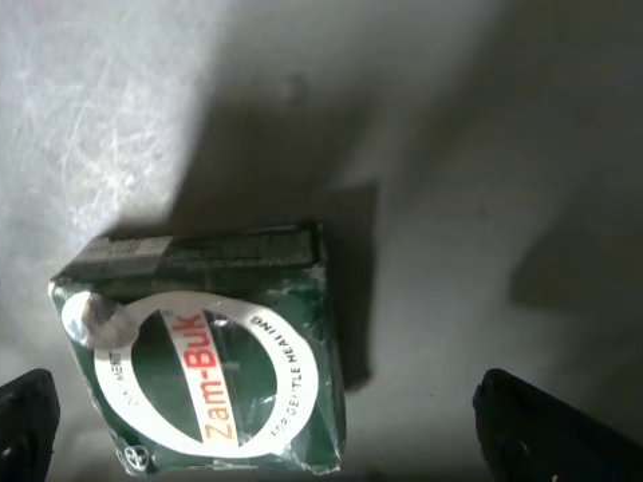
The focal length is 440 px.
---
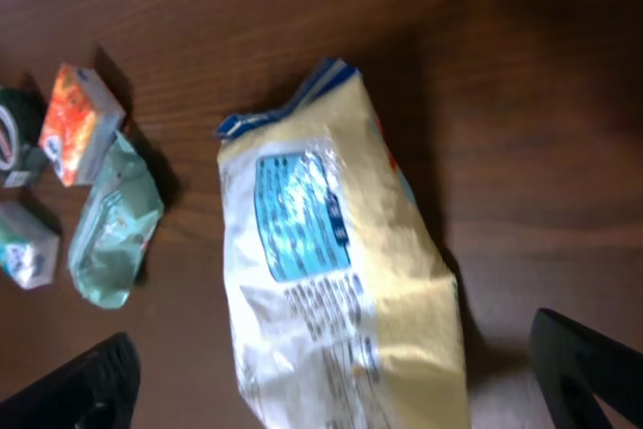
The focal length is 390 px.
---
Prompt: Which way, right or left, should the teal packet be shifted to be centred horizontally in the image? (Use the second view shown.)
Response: right

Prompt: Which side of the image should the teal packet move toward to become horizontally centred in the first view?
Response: right

